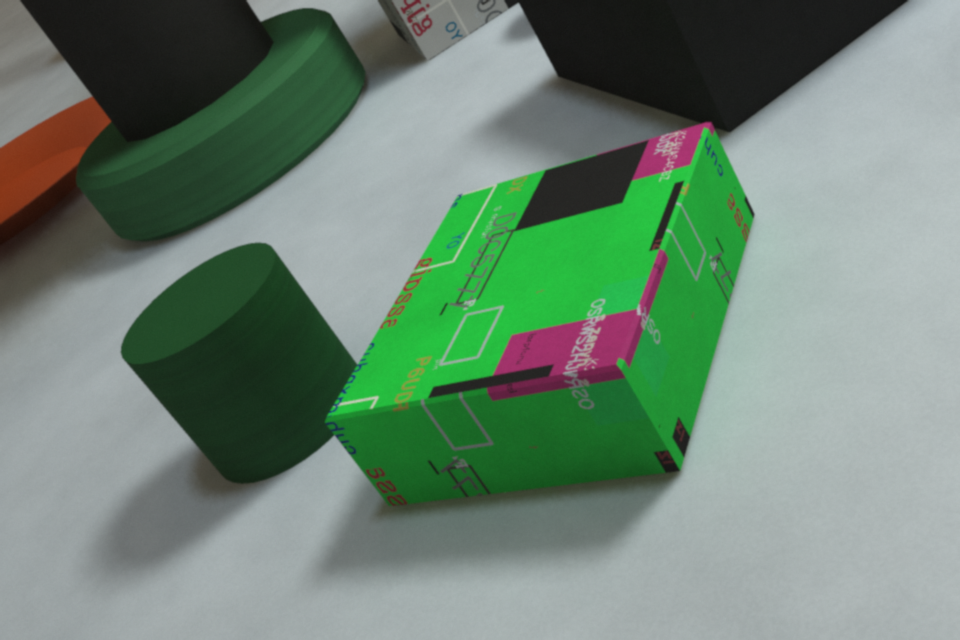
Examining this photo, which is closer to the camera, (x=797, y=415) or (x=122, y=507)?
(x=797, y=415)

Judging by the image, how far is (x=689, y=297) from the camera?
249 mm

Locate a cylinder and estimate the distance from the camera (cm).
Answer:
(242,362), 29.2 cm

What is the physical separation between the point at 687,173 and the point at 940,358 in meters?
0.069

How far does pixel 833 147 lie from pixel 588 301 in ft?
0.307

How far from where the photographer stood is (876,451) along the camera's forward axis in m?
0.210

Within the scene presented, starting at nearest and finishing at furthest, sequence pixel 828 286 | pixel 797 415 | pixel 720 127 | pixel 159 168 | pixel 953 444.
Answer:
pixel 953 444 → pixel 797 415 → pixel 828 286 → pixel 720 127 → pixel 159 168

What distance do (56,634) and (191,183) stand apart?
0.736 feet

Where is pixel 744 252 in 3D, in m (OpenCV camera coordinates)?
(0.061, -0.016, 0.280)

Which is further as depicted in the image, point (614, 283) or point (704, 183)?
point (704, 183)

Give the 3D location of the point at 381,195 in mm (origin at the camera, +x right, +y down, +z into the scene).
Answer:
(-34, -43, 422)

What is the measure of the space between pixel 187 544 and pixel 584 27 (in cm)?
19.2

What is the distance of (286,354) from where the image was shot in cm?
29.8

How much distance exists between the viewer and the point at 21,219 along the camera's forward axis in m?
0.629

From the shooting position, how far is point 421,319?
0.270m

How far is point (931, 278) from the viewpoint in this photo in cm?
23.9

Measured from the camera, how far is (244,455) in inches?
11.98

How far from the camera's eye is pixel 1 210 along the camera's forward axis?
0.685m
